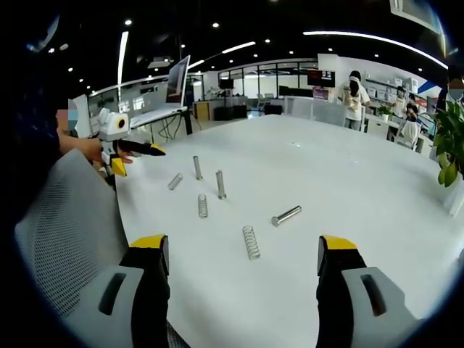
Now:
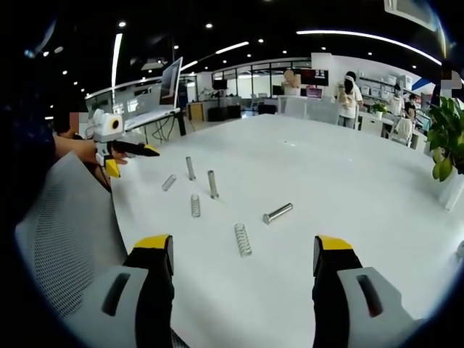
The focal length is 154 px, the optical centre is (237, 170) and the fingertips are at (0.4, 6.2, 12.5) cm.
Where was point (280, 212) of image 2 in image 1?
[289, 215]
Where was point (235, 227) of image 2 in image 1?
[244, 229]
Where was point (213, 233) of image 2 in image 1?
[221, 235]
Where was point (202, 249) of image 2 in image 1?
[209, 250]
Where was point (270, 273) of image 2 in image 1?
[277, 276]
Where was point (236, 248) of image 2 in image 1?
[245, 250]
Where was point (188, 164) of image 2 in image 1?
[196, 164]
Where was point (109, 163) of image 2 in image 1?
[115, 162]
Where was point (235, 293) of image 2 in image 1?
[241, 297]
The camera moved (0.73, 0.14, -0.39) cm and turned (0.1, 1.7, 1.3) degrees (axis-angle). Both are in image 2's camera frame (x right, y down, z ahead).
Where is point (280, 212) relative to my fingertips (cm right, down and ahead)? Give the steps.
In image 1: (289, 215)
Lens distortion: small
With the camera's turn undone = (289, 215) rotated by (-0.1, -1.7, -1.3) degrees = (285, 214)
Parallax in x = 285 - 280 = 5 px, too small to triangulate
Depth by eye ≈ 25.0 cm
Right of the camera ≈ 7.4 cm
Down from the camera ≈ 7.3 cm
Offset = (right, down, depth) - fingertips = (7.4, 7.3, 25.0) - (0.4, 6.2, 12.5) = (7.0, 1.1, 12.5) cm
Between the fingers? no
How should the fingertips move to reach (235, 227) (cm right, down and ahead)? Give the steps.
In image 1: (244, 229)
Lens distortion: small
With the camera's turn undone = (244, 229) rotated by (-0.1, -1.7, -1.3) degrees = (241, 229)
Parallax in x = 241 - 235 = 6 px, too small to triangulate
Depth by eye ≈ 23.4 cm
Right of the camera ≈ -0.3 cm
Down from the camera ≈ 9.1 cm
Offset = (right, down, depth) - fingertips = (-0.3, 9.1, 23.4) - (0.4, 6.2, 12.5) = (-0.7, 2.9, 10.9) cm
Between the fingers? no
